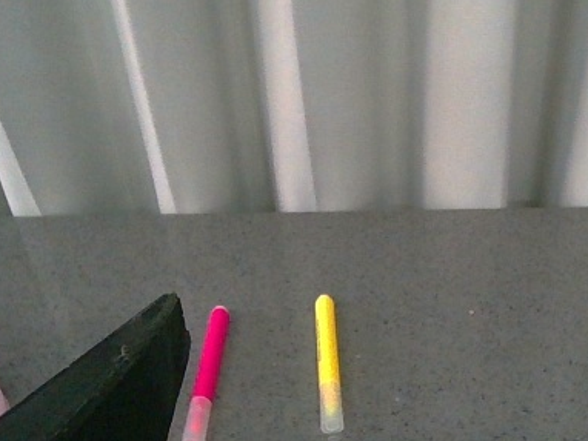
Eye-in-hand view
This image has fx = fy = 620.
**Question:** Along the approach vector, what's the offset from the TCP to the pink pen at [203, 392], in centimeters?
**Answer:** Around 22.5 centimeters

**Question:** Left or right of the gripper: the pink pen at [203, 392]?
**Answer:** Left

